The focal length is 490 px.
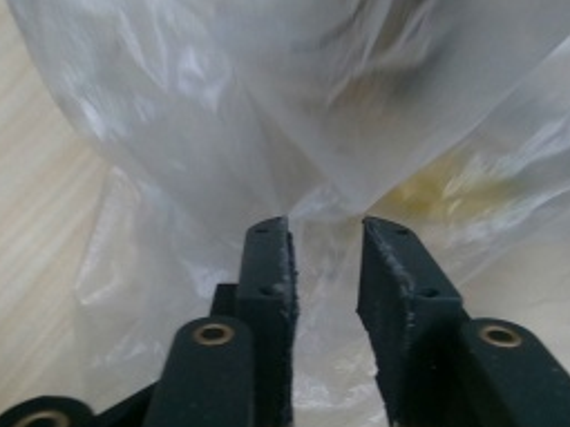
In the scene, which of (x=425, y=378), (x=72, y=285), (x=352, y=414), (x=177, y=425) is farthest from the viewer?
(x=72, y=285)

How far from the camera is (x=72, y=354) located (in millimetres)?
178

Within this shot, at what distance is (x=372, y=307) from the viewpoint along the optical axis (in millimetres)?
94

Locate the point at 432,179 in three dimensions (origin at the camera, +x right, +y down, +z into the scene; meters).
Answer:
(0.060, -0.013, 0.197)

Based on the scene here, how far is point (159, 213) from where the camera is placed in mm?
188

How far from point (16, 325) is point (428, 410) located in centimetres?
16.4

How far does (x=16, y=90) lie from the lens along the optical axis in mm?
234

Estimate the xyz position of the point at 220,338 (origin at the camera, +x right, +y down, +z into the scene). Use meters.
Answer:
(-0.010, 0.019, 0.072)

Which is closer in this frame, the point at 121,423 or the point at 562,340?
the point at 121,423

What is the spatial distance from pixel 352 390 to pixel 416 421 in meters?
0.10

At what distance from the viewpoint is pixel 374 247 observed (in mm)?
96

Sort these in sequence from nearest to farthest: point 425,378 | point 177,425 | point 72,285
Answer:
point 177,425 → point 425,378 → point 72,285

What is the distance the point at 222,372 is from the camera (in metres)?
0.06

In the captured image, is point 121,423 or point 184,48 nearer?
point 121,423

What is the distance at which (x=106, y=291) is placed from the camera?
0.607ft

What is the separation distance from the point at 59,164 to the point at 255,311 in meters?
0.17

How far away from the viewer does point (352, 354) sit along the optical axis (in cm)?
17.1

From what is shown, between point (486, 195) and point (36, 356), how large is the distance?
0.18 metres

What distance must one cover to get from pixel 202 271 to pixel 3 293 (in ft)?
0.27

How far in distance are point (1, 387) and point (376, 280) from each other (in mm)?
152

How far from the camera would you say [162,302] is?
17.6cm

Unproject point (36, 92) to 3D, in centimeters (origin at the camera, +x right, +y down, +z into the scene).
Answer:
(-12.0, -5.8, 23.5)

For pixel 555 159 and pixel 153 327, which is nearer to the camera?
pixel 153 327
